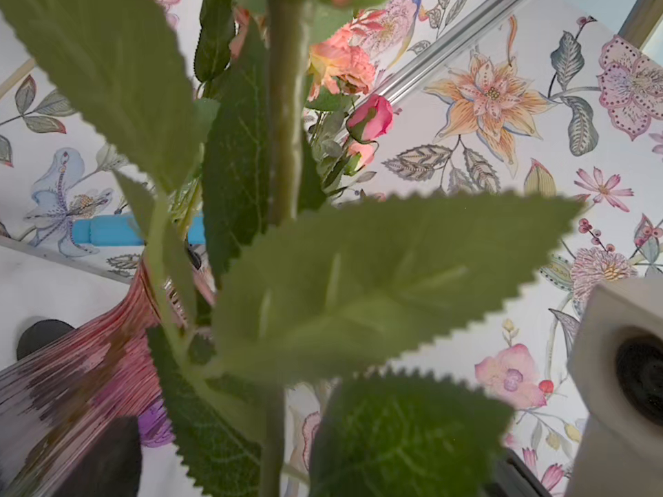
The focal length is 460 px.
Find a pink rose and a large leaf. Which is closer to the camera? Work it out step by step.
Pink rose: at (370, 123), depth ≈ 57.1 cm
Large leaf: at (407, 447), depth ≈ 6.2 cm
Comparison: 6.2 < 57.1
Closer to the camera: large leaf
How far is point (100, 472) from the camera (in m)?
0.076
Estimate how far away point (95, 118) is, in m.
0.068
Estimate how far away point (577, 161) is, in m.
0.773
